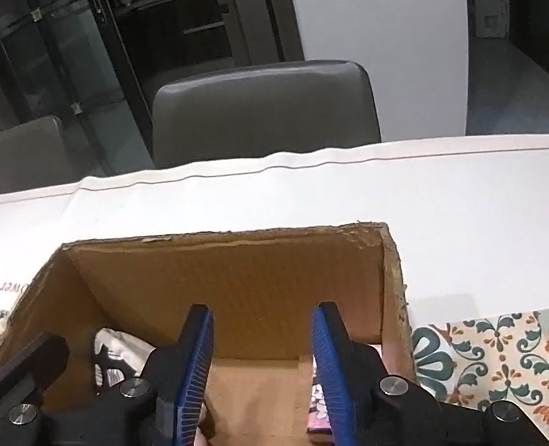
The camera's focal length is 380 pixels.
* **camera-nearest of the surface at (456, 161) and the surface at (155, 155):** the surface at (456, 161)
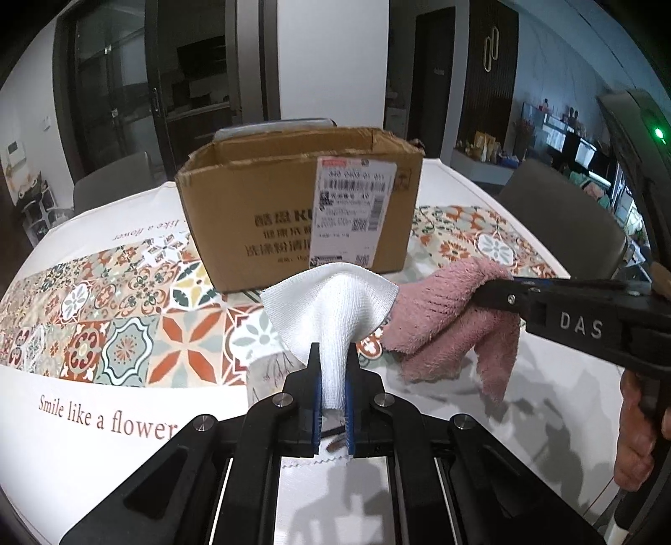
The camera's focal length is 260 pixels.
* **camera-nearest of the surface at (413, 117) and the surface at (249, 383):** the surface at (249, 383)
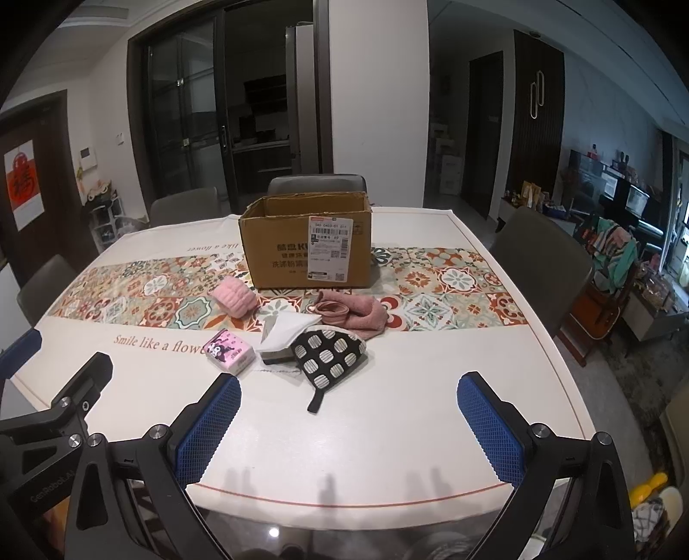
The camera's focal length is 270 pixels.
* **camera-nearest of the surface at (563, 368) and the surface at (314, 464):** the surface at (314, 464)
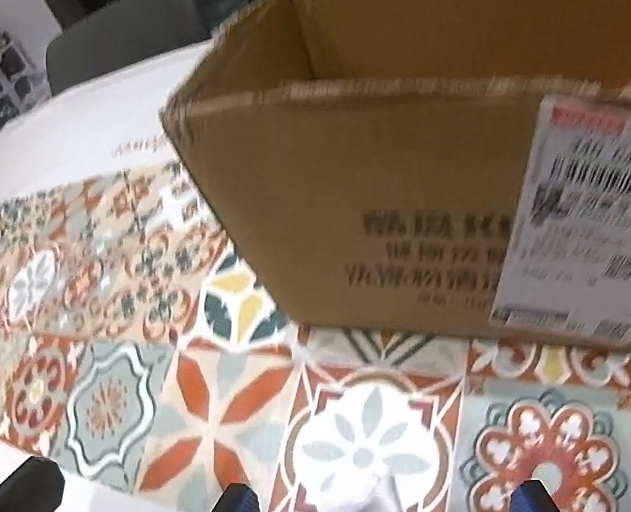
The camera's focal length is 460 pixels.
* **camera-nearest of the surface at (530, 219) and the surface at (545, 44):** the surface at (530, 219)
